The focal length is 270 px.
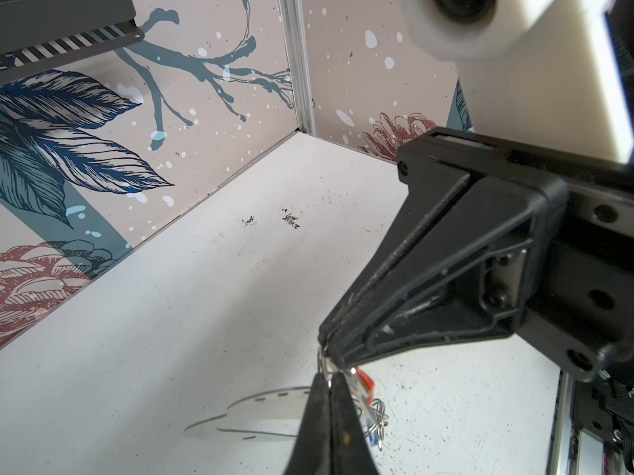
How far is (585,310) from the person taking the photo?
3.54 inches

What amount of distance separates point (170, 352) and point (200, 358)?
52mm

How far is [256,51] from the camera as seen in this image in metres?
0.65

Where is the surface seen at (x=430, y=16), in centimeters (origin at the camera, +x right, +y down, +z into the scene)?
(3.1, -5.5, 6.9)

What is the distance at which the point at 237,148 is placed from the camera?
0.71 metres

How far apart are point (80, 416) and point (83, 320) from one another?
6.04 inches

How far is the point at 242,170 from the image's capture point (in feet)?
2.37

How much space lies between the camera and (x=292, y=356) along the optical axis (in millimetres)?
397

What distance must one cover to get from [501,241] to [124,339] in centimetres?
53.5

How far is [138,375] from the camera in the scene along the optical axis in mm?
405

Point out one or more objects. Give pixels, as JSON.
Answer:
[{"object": "red-orange tag", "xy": [365, 380]}]

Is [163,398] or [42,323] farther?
[42,323]

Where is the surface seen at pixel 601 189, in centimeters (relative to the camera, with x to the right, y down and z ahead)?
(8.7, -1.4, 7.8)

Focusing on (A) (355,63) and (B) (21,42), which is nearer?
(B) (21,42)

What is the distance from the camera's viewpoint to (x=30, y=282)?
19.20 inches

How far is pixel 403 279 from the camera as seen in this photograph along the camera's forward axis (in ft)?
0.29

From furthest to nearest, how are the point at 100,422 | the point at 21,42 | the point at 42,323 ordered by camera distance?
1. the point at 42,323
2. the point at 100,422
3. the point at 21,42

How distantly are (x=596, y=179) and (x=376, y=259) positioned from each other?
7.3 centimetres
